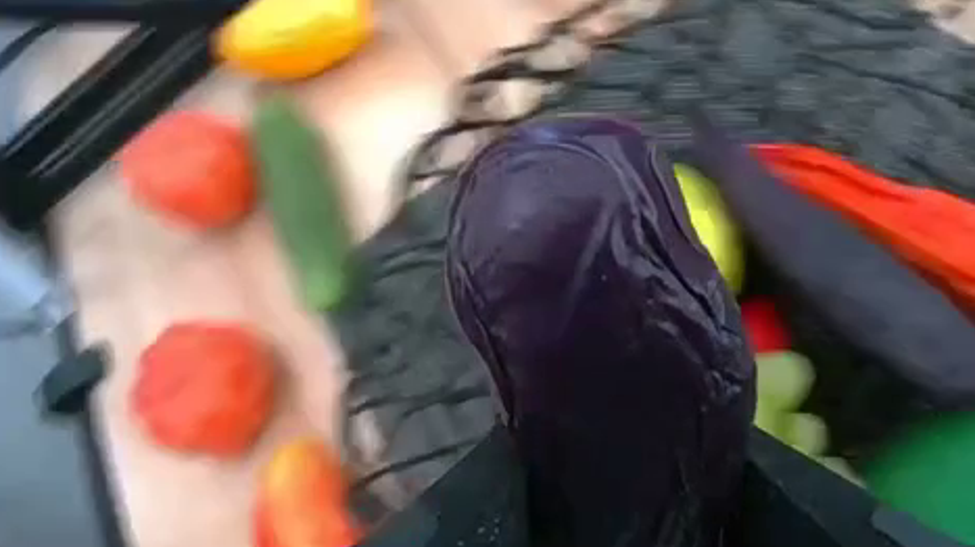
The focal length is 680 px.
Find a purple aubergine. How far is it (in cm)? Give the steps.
Pixel: (606, 341)
Edge pixels: (518, 446), (752, 369)
Apparent size = sqrt((752 - 518)**2 + (446 - 369)**2) = 246 px
True size ~ 3.2 cm
Depth = focal length * true size / apparent size = 680 * 3.2 / 246 = 8.8 cm
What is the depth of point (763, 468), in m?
0.085
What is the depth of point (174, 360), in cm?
37.2
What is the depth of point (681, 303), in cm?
8.4
